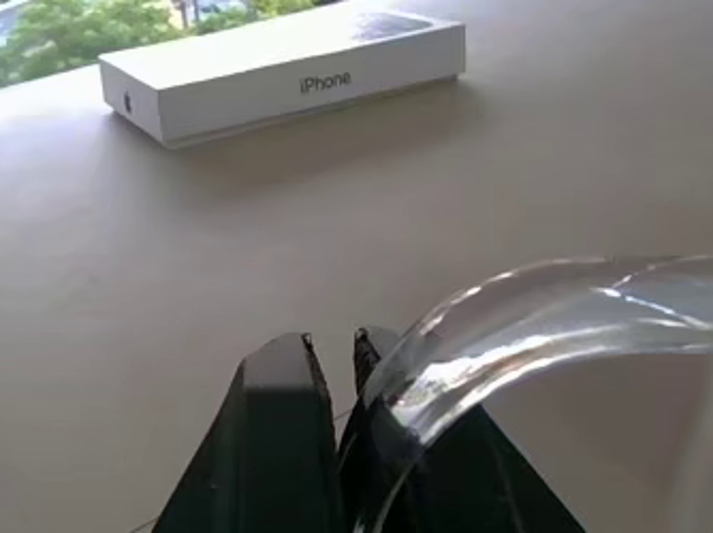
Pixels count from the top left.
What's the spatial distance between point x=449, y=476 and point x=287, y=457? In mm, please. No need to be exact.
14mm

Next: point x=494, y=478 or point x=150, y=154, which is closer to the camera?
point x=494, y=478

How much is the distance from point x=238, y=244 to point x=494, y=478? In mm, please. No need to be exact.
285mm

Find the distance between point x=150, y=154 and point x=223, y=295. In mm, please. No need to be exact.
174mm

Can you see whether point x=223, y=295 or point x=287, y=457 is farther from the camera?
point x=223, y=295

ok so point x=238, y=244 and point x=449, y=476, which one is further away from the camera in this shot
point x=238, y=244

